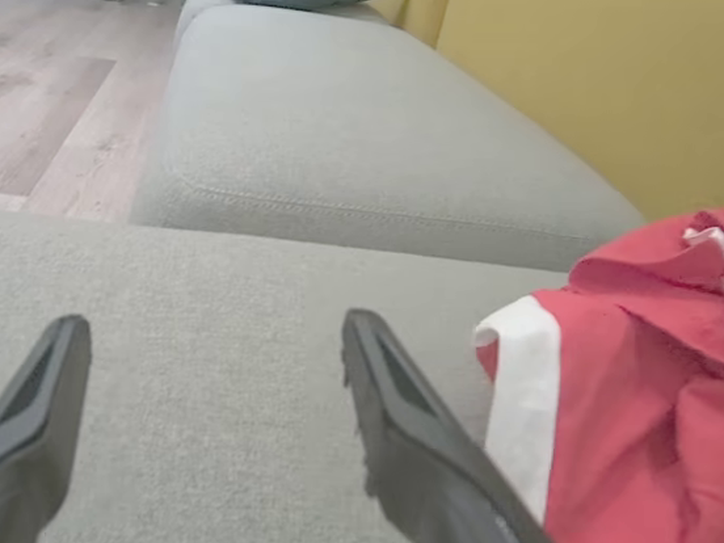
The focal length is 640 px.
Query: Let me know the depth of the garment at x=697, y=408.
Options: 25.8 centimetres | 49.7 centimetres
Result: 25.8 centimetres
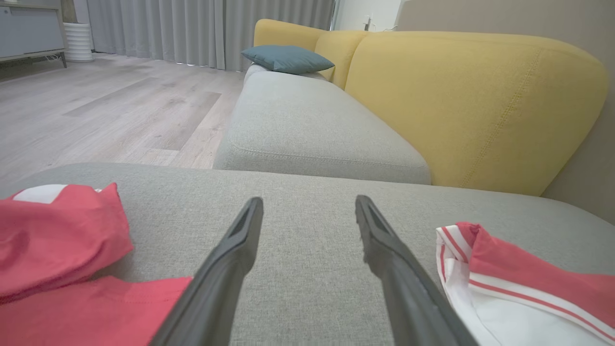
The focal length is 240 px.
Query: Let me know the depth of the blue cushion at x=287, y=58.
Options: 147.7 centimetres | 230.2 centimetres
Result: 147.7 centimetres
